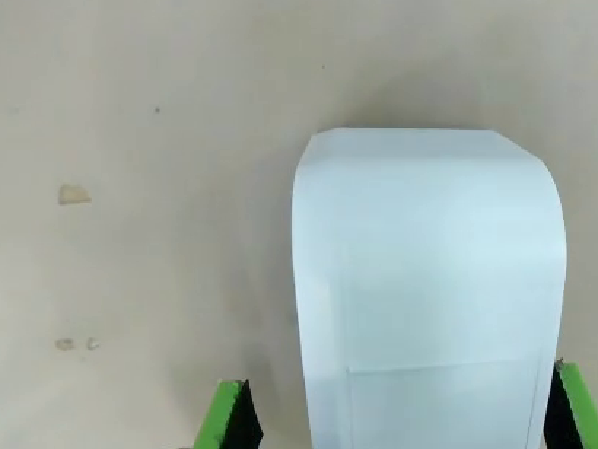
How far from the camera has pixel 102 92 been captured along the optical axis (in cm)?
15.6

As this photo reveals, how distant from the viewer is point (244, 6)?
0.466ft

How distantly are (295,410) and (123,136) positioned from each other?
0.111 metres

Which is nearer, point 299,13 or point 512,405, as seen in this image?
point 512,405

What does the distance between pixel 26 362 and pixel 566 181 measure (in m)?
0.213

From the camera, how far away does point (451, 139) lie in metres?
0.115

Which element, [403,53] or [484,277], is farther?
[403,53]

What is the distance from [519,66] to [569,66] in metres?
0.015

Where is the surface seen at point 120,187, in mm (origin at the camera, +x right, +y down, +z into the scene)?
(-58, -12, 165)

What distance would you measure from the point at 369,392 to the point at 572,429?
0.174 ft

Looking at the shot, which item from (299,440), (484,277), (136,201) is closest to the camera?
(484,277)

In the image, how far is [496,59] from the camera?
0.447 ft

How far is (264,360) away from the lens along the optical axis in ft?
0.582

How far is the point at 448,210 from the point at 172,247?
106 mm

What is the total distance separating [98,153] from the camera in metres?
0.162

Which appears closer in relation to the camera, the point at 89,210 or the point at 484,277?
the point at 484,277

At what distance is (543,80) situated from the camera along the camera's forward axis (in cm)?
13.6

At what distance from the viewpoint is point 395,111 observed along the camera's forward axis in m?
0.146

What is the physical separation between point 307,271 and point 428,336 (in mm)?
24

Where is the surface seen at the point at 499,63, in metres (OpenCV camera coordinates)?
(0.056, -0.046, 0.137)

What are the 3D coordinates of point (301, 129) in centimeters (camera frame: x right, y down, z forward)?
(0.0, -2.7, 15.1)

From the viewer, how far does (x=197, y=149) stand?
0.157 m

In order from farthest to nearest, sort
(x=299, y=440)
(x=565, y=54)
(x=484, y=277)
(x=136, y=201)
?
1. (x=299, y=440)
2. (x=136, y=201)
3. (x=565, y=54)
4. (x=484, y=277)
